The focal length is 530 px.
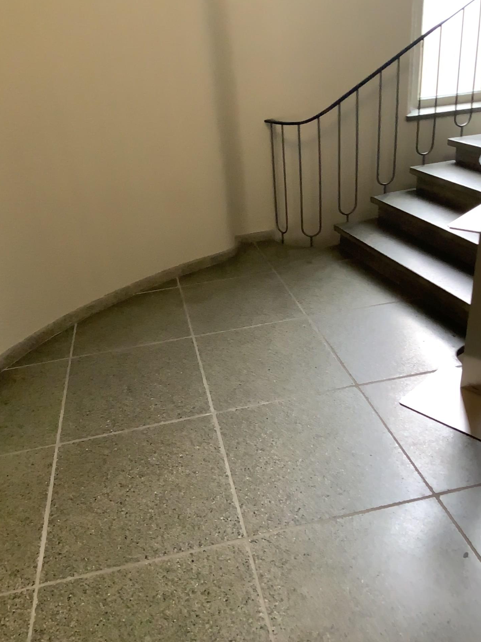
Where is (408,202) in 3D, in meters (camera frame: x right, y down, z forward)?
(1.21, -0.86, 3.84)

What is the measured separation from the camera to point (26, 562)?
1.77m

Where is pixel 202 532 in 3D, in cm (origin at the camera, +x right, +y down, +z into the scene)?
(-13, 71, 182)

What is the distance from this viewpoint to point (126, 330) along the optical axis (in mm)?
3152

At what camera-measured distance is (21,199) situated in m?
2.83

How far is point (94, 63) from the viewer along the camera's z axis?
298 cm

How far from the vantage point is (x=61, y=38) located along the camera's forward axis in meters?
2.81

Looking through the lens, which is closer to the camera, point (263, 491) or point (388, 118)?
point (263, 491)

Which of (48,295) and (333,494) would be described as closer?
(333,494)

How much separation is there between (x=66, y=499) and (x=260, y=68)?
3.12 meters

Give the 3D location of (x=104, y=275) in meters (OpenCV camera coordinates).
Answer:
(-0.87, -0.29, 3.43)

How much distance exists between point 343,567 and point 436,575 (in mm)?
273

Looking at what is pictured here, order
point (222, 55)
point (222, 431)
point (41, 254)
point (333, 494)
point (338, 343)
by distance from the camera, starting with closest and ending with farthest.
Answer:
1. point (333, 494)
2. point (222, 431)
3. point (338, 343)
4. point (41, 254)
5. point (222, 55)

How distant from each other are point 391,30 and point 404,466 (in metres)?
3.30

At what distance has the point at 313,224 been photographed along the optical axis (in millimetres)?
4346

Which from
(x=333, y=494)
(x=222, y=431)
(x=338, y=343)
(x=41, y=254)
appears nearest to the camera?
(x=333, y=494)

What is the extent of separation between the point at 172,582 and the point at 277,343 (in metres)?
1.46

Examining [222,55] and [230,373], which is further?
[222,55]

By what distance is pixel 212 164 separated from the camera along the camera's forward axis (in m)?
3.70

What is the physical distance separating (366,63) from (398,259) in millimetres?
1635

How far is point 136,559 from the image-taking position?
1.74 metres

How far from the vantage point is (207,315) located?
3.24m

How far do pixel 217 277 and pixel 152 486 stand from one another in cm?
196
